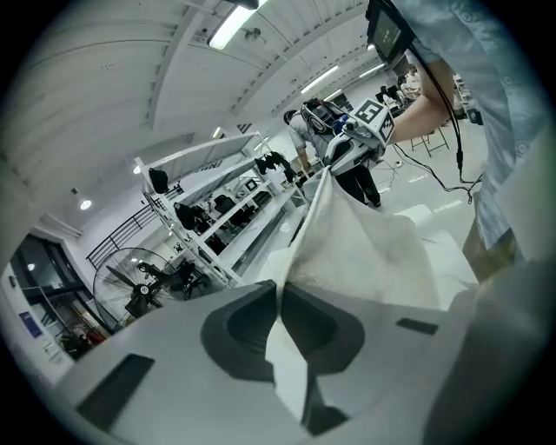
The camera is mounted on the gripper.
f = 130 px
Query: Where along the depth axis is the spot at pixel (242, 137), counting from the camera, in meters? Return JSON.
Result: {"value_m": 1.872}
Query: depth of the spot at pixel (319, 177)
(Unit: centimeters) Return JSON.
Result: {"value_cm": 169.1}
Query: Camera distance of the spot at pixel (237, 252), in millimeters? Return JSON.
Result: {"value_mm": 1346}
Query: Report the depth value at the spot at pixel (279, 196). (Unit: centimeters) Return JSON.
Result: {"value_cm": 258.7}
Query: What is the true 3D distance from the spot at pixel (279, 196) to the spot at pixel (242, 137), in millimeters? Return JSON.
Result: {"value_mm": 1266}
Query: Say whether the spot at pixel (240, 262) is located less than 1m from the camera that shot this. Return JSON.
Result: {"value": false}
